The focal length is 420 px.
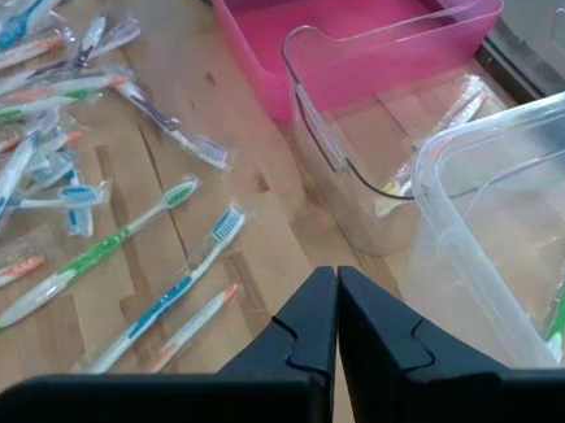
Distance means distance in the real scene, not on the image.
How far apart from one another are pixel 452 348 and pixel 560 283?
0.327 m

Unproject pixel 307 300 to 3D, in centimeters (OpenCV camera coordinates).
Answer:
(0.5, 1.7, 8.3)

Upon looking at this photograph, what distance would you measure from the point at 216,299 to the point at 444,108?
289 mm

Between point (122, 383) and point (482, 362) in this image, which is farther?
point (482, 362)

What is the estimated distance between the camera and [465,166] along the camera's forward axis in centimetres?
23.0

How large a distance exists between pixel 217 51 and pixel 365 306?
43.7cm

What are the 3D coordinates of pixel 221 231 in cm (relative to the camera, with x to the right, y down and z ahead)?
(-4.8, 1.6, 34.1)

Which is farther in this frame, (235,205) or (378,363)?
(235,205)

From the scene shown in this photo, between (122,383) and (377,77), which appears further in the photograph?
(377,77)

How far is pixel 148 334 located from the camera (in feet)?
1.015

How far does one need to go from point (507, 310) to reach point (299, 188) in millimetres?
225

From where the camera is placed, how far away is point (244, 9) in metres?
0.489

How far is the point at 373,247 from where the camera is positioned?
34.3 centimetres

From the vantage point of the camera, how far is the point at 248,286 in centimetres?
32.9

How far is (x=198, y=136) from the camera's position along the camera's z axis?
40.4 cm

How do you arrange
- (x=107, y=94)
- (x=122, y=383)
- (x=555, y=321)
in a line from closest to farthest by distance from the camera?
(x=122, y=383)
(x=555, y=321)
(x=107, y=94)

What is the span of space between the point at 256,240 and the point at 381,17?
318mm

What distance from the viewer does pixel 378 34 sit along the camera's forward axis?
1.509ft

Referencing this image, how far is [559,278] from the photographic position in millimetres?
326

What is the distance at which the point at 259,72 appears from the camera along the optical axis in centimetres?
36.6

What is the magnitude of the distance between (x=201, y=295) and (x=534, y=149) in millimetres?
249

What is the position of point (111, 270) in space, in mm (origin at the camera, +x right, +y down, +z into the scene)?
(-133, 46, 336)

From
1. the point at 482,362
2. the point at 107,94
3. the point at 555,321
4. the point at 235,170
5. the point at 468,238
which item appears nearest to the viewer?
the point at 482,362
